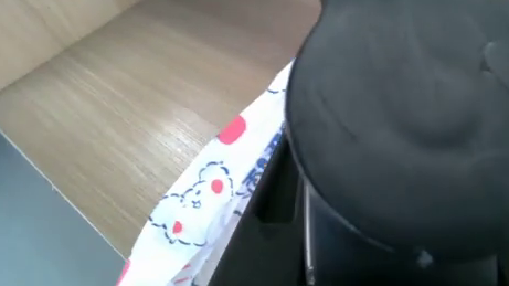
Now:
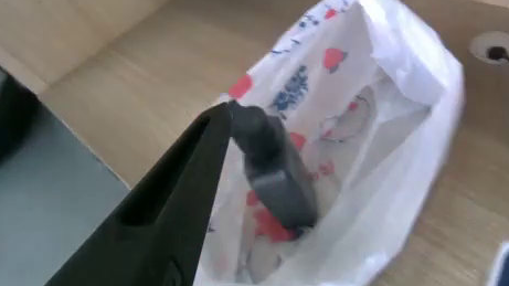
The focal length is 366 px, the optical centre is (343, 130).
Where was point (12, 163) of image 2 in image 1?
out of view
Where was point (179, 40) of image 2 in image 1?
[148, 50]
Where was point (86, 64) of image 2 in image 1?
[38, 72]
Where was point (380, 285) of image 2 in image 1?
out of view
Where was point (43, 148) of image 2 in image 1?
out of view
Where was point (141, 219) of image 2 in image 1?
on the gripper
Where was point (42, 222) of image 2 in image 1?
out of view
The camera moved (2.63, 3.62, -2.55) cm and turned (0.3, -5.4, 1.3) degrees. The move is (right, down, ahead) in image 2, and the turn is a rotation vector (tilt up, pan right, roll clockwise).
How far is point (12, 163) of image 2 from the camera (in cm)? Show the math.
In image 1: out of view, so can't triangulate
Depth by eye ≈ 148.1 cm
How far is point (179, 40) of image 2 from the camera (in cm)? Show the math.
In image 1: (148, 50)
Lens distortion: small
Without the rotation = (148, 50) rotated by (-0.3, 5.4, -1.3) degrees = (189, 59)
Parallax in y = 59 - 40 = 19 px
Pixels from centre = 59 - 130 = -71 px
Depth = (focal length · move down - pixels from centre · move ahead) / parallax = (366 · 3.62 - (-71) · (-2.55)) / 19 = (1324.92 - 181.05) / 19 = 1143.87 / 19 = 60.2 cm
